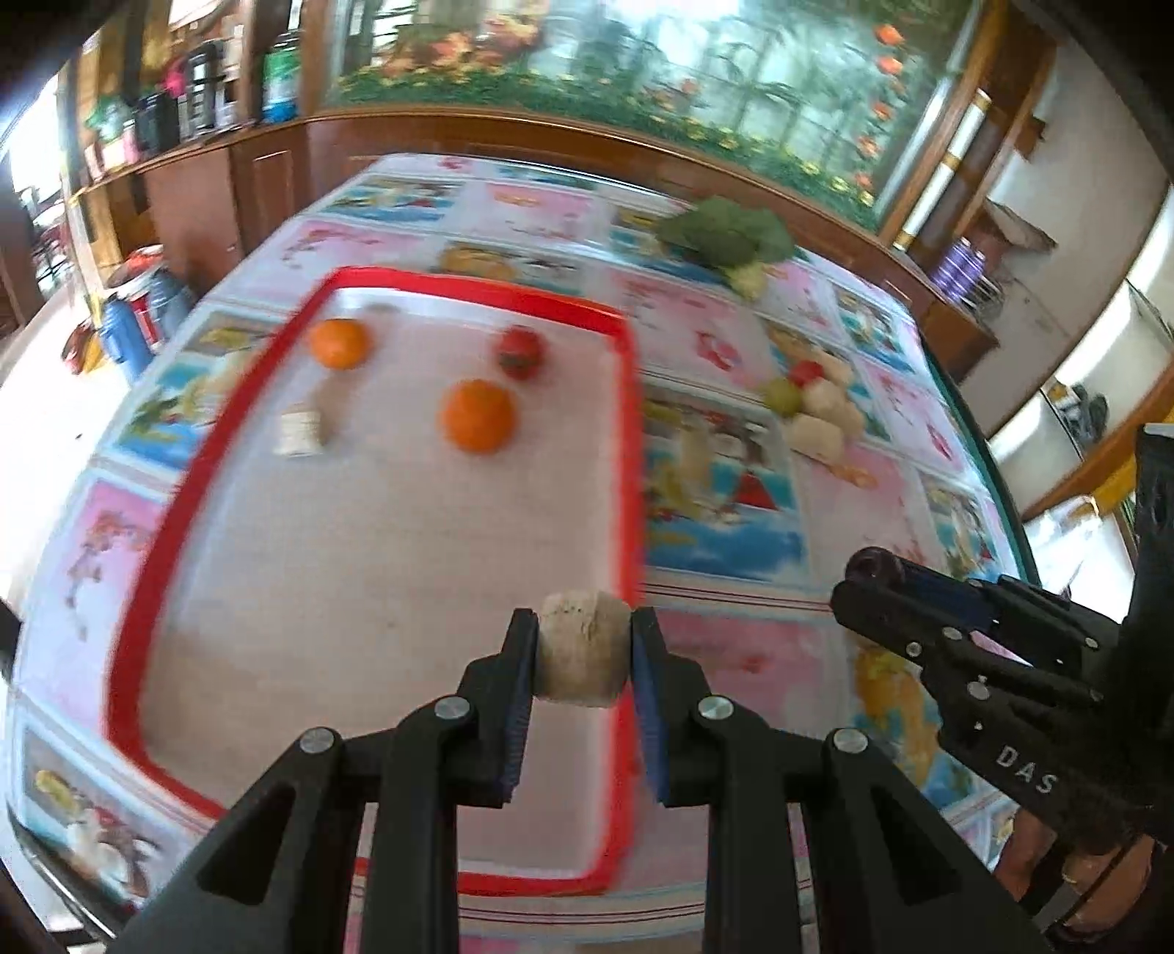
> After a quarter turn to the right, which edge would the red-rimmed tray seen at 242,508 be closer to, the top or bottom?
top
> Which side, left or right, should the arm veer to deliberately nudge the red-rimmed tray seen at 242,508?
left
